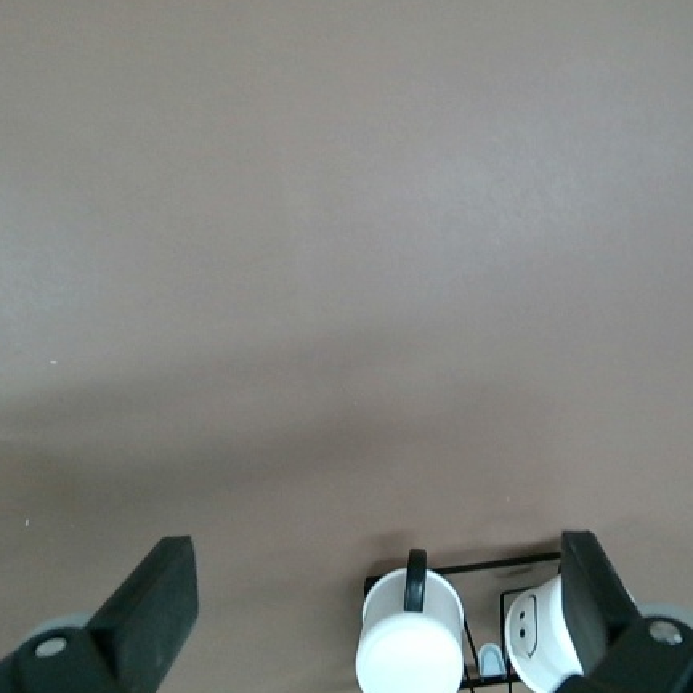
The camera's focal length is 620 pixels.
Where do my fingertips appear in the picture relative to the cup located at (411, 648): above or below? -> Above
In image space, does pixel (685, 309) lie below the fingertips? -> No
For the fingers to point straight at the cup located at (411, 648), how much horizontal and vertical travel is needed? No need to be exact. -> 6mm to the right, then 240mm down
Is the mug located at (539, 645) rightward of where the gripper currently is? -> Yes
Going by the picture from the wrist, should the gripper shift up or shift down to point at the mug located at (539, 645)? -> Down
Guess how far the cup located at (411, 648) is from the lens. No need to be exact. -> 492mm
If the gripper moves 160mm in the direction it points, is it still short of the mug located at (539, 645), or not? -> Yes
